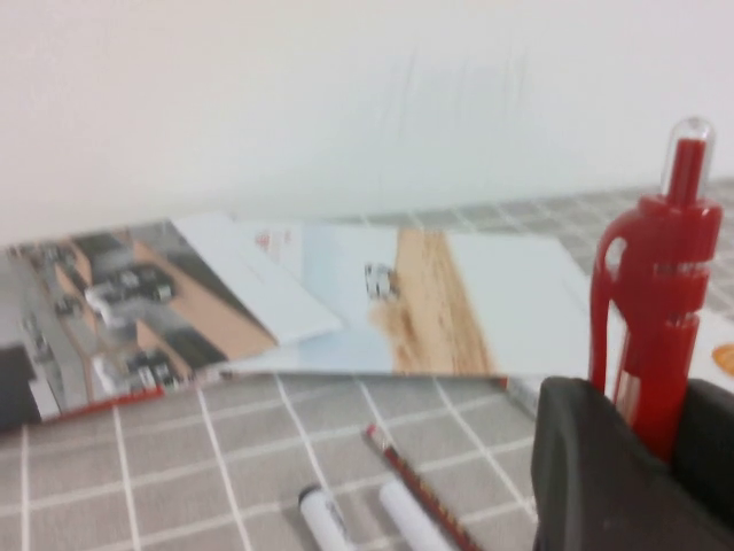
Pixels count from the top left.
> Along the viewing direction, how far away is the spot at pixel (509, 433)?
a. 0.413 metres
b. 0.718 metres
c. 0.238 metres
a. 0.413 metres
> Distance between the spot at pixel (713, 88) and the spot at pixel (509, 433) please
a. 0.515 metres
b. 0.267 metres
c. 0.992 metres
a. 0.515 metres
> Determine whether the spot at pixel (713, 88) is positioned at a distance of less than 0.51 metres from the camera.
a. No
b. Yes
a. No
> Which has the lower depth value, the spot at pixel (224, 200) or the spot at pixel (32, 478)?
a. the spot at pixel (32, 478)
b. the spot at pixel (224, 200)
a. the spot at pixel (32, 478)
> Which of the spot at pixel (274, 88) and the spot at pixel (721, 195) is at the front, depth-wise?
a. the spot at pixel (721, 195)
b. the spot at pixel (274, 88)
b. the spot at pixel (274, 88)
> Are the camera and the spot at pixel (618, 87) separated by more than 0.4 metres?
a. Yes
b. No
a. Yes
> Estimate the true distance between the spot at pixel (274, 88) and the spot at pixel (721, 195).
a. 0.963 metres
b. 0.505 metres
b. 0.505 metres
